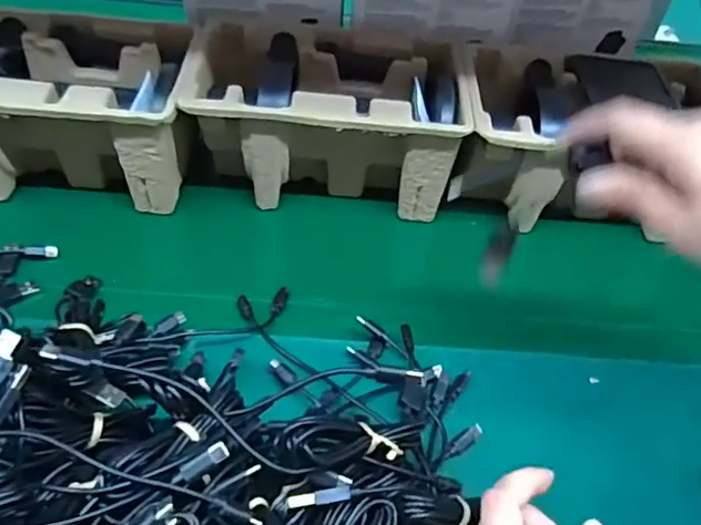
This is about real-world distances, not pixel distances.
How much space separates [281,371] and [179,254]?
0.679ft

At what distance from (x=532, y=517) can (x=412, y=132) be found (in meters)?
0.280

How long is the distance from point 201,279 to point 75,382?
0.779ft

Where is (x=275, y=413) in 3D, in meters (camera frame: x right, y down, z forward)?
(-0.047, 0.096, 0.392)

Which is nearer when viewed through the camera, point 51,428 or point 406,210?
point 51,428

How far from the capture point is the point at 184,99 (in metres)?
0.461

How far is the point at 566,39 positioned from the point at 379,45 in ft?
0.690

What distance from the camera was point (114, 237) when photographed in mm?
560

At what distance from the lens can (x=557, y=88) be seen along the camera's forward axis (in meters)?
0.544

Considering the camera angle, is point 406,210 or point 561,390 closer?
point 561,390

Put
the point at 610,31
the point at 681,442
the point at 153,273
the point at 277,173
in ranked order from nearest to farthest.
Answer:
the point at 681,442 < the point at 277,173 < the point at 153,273 < the point at 610,31

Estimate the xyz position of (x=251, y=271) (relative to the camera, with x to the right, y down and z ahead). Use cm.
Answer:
(-9.3, 0.9, 58.2)

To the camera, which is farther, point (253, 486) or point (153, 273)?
point (153, 273)

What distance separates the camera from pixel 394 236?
0.564m

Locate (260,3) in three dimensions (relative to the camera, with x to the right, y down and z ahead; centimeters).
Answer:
(-8.6, -24.7, 59.1)

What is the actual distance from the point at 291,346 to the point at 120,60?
28.5 cm

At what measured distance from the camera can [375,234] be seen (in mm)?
568

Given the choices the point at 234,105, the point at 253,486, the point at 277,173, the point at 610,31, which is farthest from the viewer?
the point at 610,31

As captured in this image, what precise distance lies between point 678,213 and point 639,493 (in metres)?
0.228

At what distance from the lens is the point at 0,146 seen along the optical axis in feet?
1.666

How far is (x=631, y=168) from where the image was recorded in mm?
295

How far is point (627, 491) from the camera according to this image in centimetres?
41.8

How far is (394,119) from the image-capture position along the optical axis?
0.476 metres
